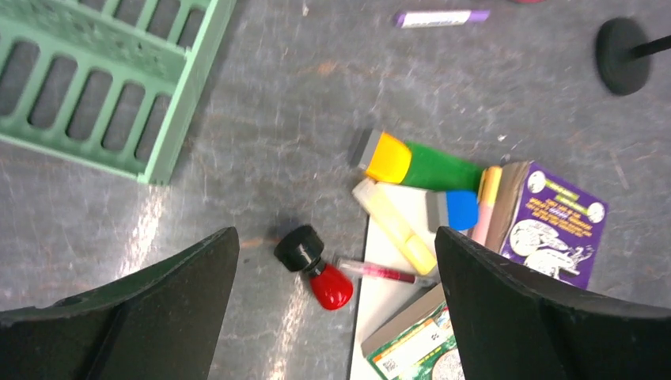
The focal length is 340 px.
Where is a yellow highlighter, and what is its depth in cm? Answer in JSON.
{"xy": [371, 197], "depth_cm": 32.9}
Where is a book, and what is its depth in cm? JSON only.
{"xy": [548, 217], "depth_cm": 37.2}
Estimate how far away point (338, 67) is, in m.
0.336
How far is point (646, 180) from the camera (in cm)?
51.9
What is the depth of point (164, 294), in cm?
8.5
